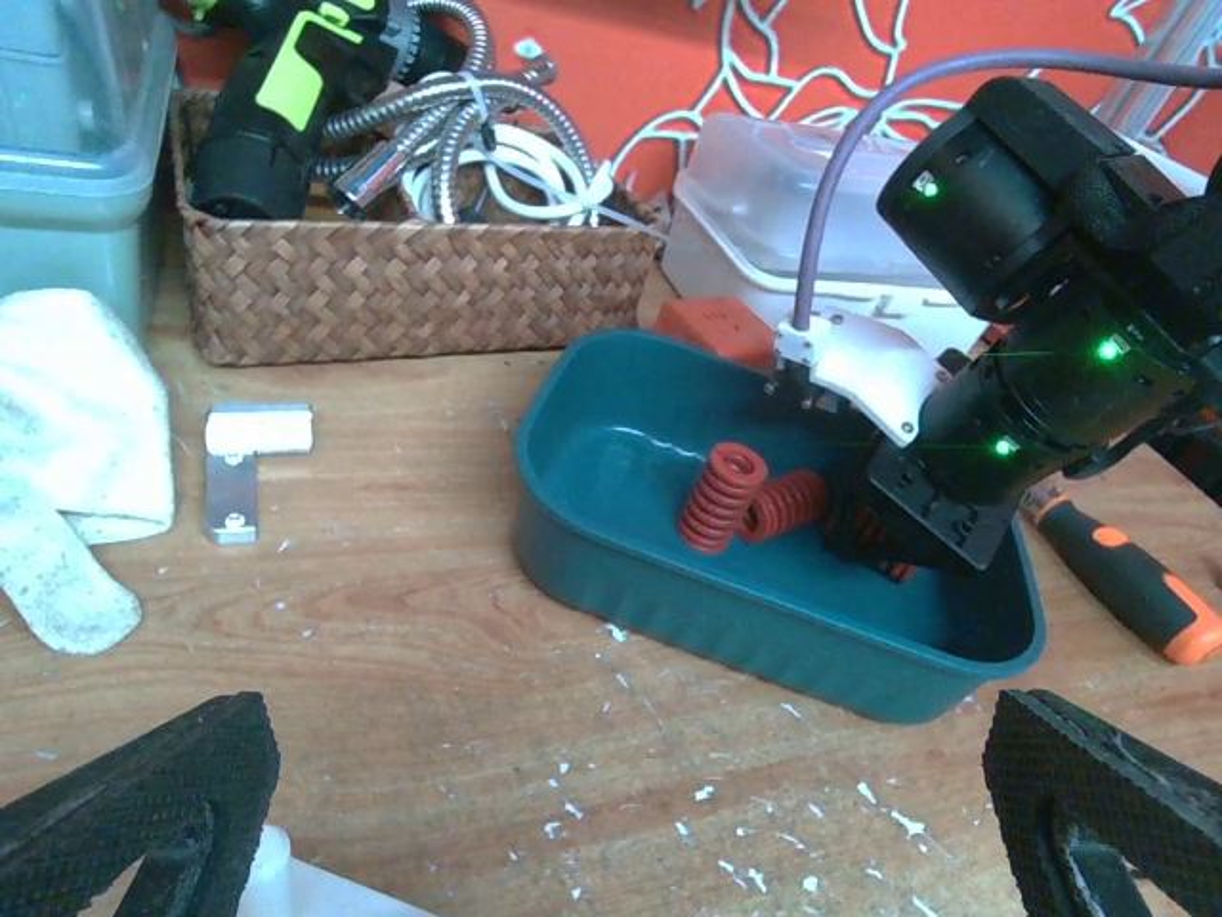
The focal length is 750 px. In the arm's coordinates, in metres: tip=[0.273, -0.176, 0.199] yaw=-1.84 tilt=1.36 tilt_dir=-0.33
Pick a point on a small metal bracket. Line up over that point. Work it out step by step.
Small metal bracket: at (245, 459)
Where the gripper would land: below the picture
Gap right in the picture ≈ -0.137 m
Gap up in the picture ≈ 0.215 m
Picture right, in the arm's axes = (cos(yaw), sin(yaw)) = (cos(-1.84), sin(-1.84)) = (-0.266, -0.964)
Picture up, in the arm's axes = (-sin(yaw), cos(yaw)) = (0.964, -0.266)
Move = gap right × picture right + gap up × picture up = -0.137 × (-0.266, -0.964) + 0.215 × (0.964, -0.266) = (0.244, 0.075) m
Goal = tip + move = (0.273, -0.176) + (0.244, 0.075) = (0.517, -0.101) m
Length of the move = √(0.244² + 0.075²) = 0.255 m
Lined up before the move (within 0.02 m)? 0.255 ≥ 0.02, so no
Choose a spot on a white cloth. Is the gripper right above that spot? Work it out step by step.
White cloth: at (77, 459)
Where the gripper would land: below the picture
Gap right in the picture ≈ -0.183 m
Gap up in the picture ≈ 0.172 m
Picture right, in the arm's axes = (cos(yaw), sin(yaw)) = (cos(-1.84), sin(-1.84)) = (-0.266, -0.964)
Picture up, in the arm's axes = (-sin(yaw), cos(yaw)) = (0.964, -0.266)
Move = gap right × picture right + gap up × picture up = -0.183 × (-0.266, -0.964) + 0.172 × (0.964, -0.266) = (0.214, 0.131) m
Goal = tip + move = (0.273, -0.176) + (0.214, 0.131) = (0.487, -0.045) m
Length of the move = √(0.214² + 0.131²) = 0.251 m
Lined up (within 0.02 m)? 0.251 ≥ 0.02, so no
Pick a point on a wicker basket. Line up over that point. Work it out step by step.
Wicker basket: at (421, 287)
Where the gripper would land: below the picture
Gap right in the picture ≈ -0.086 m
Gap up in the picture ≈ 0.323 m
Picture right, in the arm's axes = (cos(yaw), sin(yaw)) = (cos(-1.84), sin(-1.84)) = (-0.266, -0.964)
Picture up, in the arm's axes = (-sin(yaw), cos(yaw)) = (0.964, -0.266)
Move = gap right × picture right + gap up × picture up = -0.086 × (-0.266, -0.964) + 0.323 × (0.964, -0.266) = (0.334, -0.003) m
Goal = tip + move = (0.273, -0.176) + (0.334, -0.003) = (0.607, -0.179) m
Length of the move = √(0.334² + (-0.003)²) = 0.334 m
Lined up before the move (within 0.02 m)? 0.334 ≥ 0.02, so no
